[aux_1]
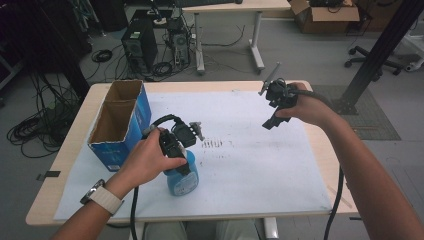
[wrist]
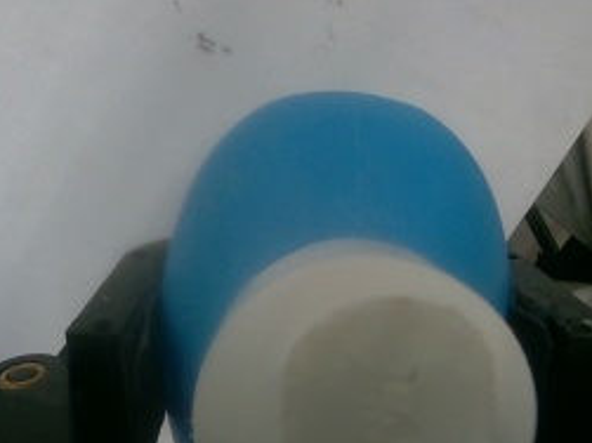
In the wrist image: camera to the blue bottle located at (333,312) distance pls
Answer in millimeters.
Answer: 58
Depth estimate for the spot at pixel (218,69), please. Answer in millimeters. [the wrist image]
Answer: 228
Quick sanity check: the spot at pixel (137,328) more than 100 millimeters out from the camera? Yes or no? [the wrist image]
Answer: No
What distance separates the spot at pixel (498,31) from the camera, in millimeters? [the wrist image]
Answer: 229
